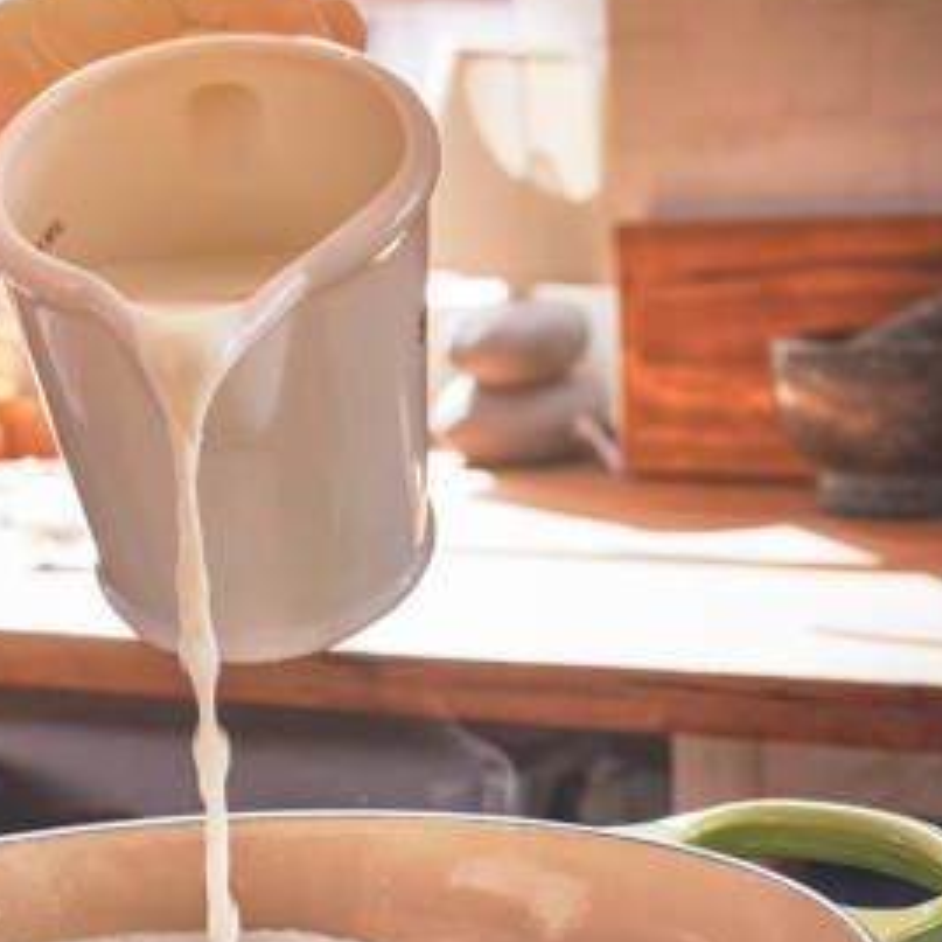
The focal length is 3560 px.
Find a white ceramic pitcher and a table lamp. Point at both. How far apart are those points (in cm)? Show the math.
White ceramic pitcher: at (309, 323), depth ≈ 96.0 cm
Table lamp: at (523, 246), depth ≈ 179.7 cm
Difference in the image plane ≈ 15.0 cm
Depth difference = 179.7 − 96.0 = 83.7 cm
Distance = √(difference in the image plane² + depth difference²) = √(15.0² + 83.7²) = 85.0 cm
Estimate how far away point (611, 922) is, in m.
0.983
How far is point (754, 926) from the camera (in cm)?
94.5
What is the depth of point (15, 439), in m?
1.913
